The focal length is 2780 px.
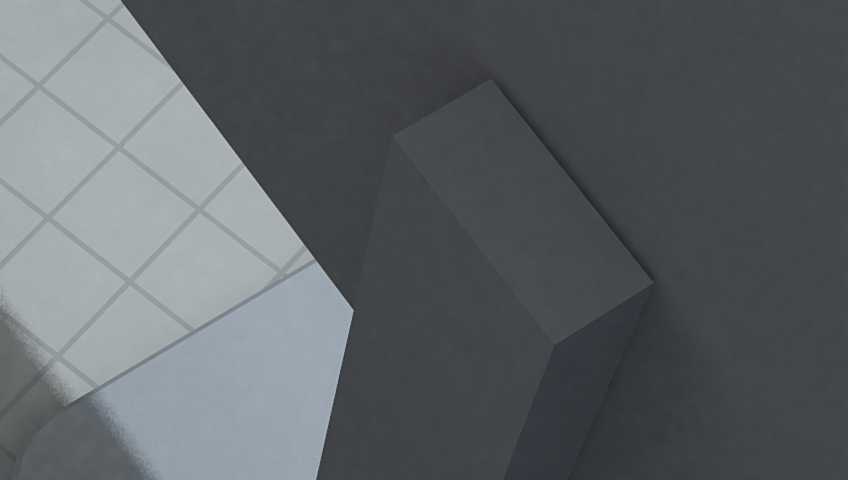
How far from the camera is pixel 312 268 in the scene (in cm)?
84.7

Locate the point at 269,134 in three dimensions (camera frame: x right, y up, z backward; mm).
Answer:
(-39, 27, -707)

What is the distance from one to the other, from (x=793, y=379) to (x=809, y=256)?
0.038 m

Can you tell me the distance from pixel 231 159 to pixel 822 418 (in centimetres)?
37.7

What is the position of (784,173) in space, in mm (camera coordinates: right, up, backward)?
(63, 12, -489)

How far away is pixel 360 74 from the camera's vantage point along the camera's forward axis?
0.634 meters

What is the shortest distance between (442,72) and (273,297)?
0.846 feet

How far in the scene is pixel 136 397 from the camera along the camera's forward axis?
0.822 metres

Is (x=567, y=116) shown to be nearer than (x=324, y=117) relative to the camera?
Yes

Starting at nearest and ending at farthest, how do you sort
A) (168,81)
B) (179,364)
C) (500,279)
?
(500,279) → (179,364) → (168,81)

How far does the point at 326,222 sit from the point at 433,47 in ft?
0.400

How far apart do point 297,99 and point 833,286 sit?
21.4cm

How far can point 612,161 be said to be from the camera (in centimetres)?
54.5

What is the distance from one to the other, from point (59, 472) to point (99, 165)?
0.352 ft

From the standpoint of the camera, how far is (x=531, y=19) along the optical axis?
54.4 cm

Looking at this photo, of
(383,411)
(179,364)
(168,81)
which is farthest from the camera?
(168,81)

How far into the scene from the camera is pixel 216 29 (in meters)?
0.701

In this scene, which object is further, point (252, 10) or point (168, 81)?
point (168, 81)

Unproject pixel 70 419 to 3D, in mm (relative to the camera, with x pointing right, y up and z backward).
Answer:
(-104, -53, -816)

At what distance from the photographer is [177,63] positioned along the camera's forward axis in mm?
741

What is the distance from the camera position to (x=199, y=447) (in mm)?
817

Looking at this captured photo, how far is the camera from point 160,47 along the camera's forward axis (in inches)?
29.37
